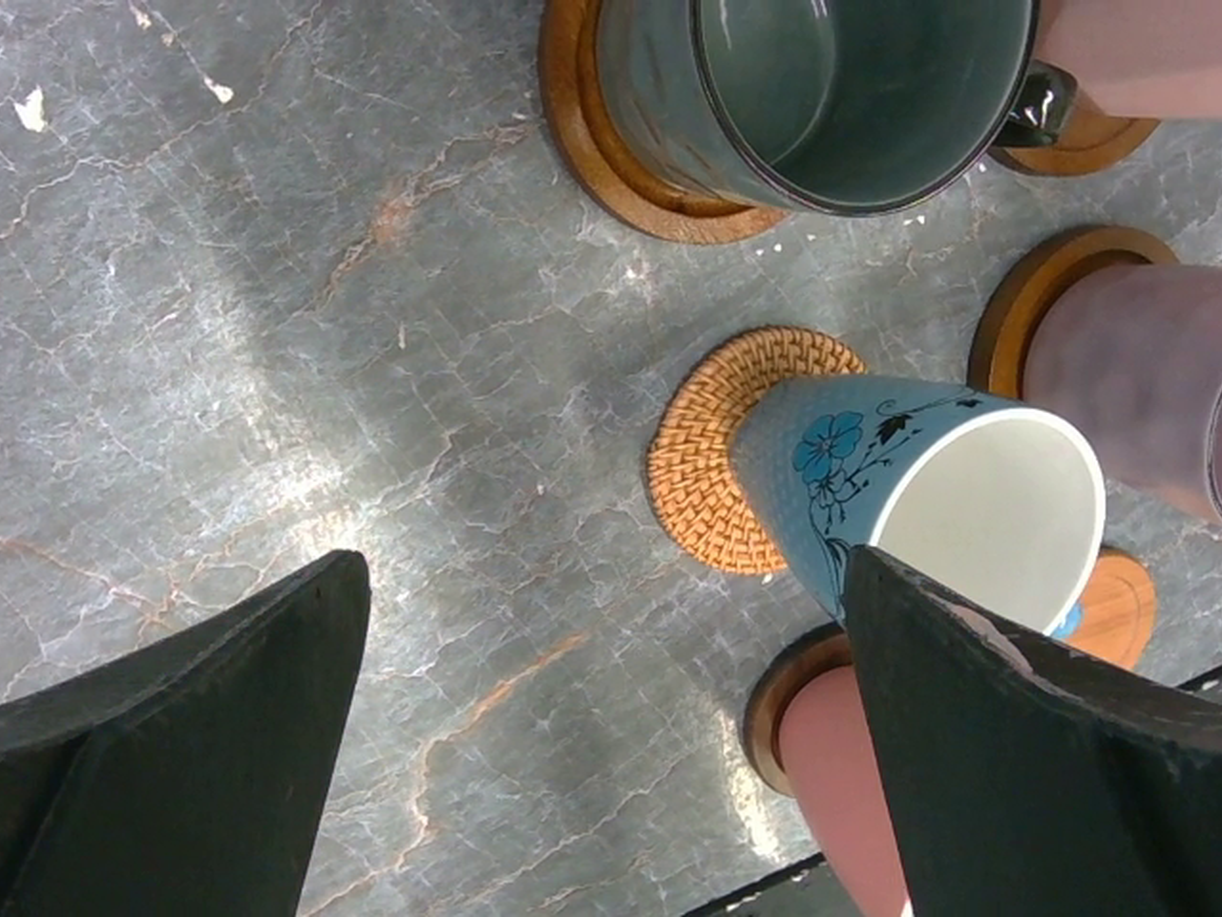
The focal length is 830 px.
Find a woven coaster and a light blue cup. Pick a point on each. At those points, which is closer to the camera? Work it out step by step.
Woven coaster: pixel (697, 497), depth ~ 31.4 cm
Light blue cup: pixel (1001, 526), depth ~ 24.9 cm
Depths: 24.9 < 31.4
Closer: light blue cup
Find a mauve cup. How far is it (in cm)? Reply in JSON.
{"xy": [1221, 371], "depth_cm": 25.6}
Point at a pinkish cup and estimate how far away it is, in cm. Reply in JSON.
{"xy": [1169, 58], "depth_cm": 23.5}
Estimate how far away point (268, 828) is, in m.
0.104
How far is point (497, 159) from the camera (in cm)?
26.0
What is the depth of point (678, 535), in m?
0.318
